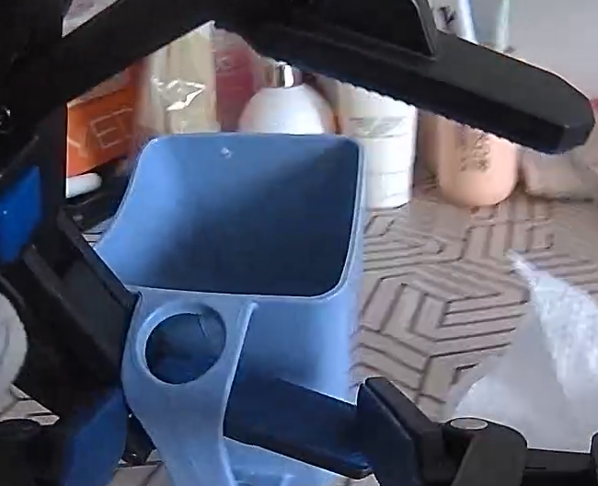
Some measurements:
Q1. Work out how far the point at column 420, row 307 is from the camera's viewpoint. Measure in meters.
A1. 0.360 meters

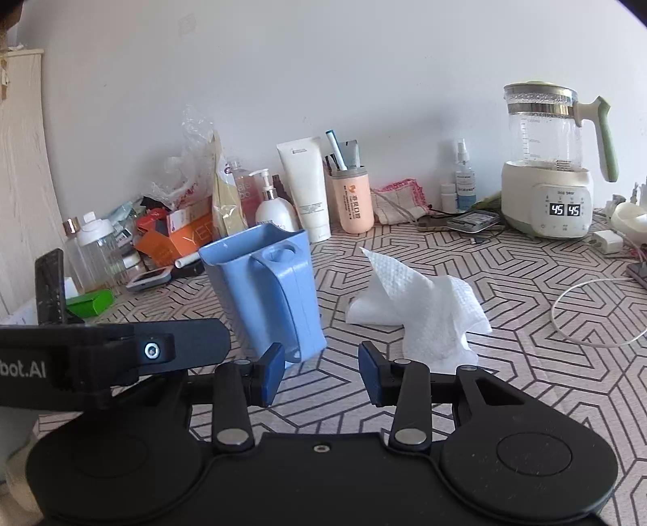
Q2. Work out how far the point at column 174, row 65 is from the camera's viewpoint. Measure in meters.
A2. 0.538 meters

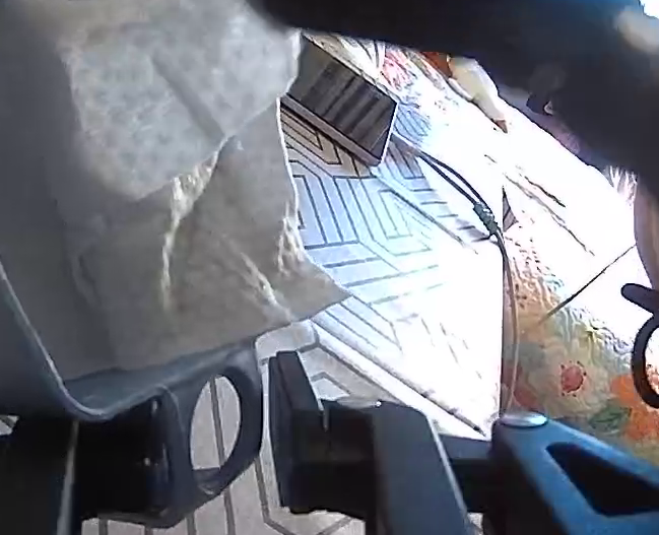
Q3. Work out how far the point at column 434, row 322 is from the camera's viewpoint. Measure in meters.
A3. 0.398 meters

